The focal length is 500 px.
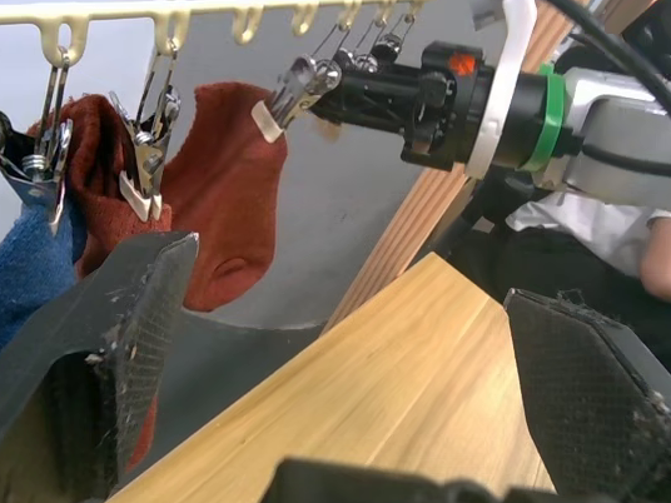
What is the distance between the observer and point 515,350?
4.11 inches

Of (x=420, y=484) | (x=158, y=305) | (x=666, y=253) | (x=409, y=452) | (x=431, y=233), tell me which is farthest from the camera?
(x=666, y=253)

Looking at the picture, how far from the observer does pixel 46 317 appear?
6.5 cm

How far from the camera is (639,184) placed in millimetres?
230

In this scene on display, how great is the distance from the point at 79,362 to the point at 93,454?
0.02 meters

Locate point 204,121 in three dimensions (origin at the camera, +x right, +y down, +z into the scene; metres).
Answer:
(-0.062, -0.060, 0.227)

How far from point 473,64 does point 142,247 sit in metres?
0.19

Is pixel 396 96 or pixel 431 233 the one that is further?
pixel 431 233

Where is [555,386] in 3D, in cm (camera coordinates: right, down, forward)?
(3.9, 2.4, 8.8)

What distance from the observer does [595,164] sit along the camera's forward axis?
0.23 m

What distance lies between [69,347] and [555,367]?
0.08 m

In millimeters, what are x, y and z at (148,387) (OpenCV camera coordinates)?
(-30, 22, 76)

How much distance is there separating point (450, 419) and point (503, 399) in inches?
3.41

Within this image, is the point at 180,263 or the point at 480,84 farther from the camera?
the point at 480,84

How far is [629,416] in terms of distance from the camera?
2.75 inches

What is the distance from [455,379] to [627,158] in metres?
0.30

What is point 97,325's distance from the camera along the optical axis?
0.06 metres

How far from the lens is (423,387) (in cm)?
45.1

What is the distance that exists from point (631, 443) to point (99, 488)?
76 millimetres

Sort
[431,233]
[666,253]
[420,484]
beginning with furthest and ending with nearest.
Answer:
1. [666,253]
2. [431,233]
3. [420,484]

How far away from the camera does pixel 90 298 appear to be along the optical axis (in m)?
0.07

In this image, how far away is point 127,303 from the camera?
6.7 cm
